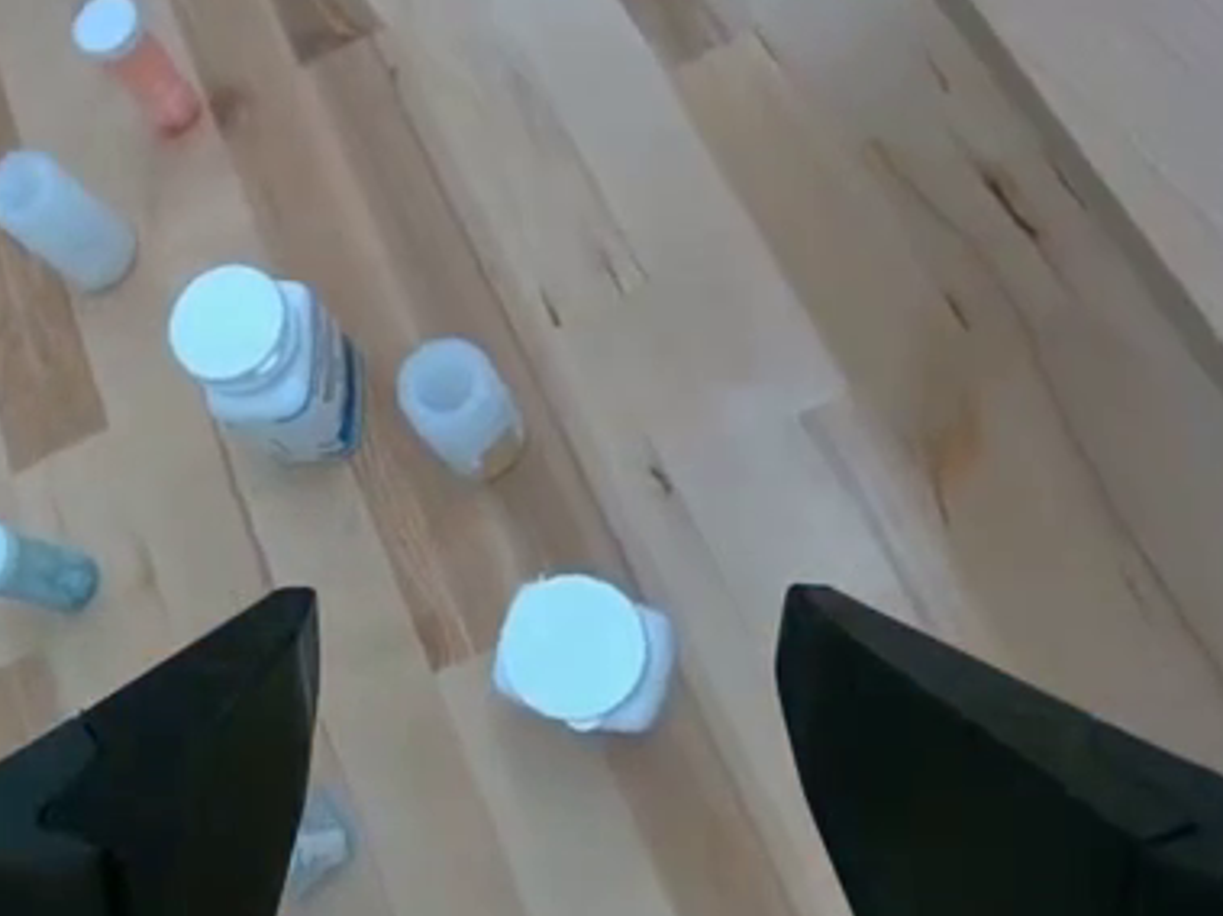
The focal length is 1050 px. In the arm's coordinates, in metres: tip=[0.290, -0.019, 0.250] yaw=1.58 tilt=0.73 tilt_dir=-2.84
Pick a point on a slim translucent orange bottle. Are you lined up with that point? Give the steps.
Slim translucent orange bottle: pixel (111, 33)
Spot straight below the gripper: (692, 763)
Gap right in the image ~ -0.201 m
Gap up in the image ~ 0.272 m
Image right, in the arm's axes = (cos(yaw), sin(yaw)) = (cos(1.58), sin(1.58)) = (-0.009, 1.000)
Image up, in the arm's axes = (-sin(yaw), cos(yaw)) = (-1.000, -0.009)
Move = gap right * image right + gap up * image up = -0.201 * (-0.009, 1.000) + 0.272 * (-1.000, -0.009) = (-0.270, -0.203) m
New position = tip + move = (0.290, -0.019) + (-0.270, -0.203) = (0.020, -0.222) m
Length of the move = sqrt((-0.270)**2 + (-0.203)**2) = 0.338 m
Lined up (within 0.02 m)? 0.338 >= 0.02, so no
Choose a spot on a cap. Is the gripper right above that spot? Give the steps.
Cap: pixel (227, 330)
Spot straight below the gripper: (692, 763)
Gap right in the image ~ -0.131 m
Gap up in the image ~ 0.128 m
Image right, in the arm's axes = (cos(yaw), sin(yaw)) = (cos(1.58), sin(1.58)) = (-0.009, 1.000)
Image up, in the arm's axes = (-sin(yaw), cos(yaw)) = (-1.000, -0.009)
Move = gap right * image right + gap up * image up = -0.131 * (-0.009, 1.000) + 0.128 * (-1.000, -0.009) = (-0.127, -0.132) m
New position = tip + move = (0.290, -0.019) + (-0.127, -0.132) = (0.163, -0.151) m
Length of the move = sqrt((-0.127)**2 + (-0.132)**2) = 0.183 m
Lined up (within 0.02 m)? 0.183 >= 0.02, so no
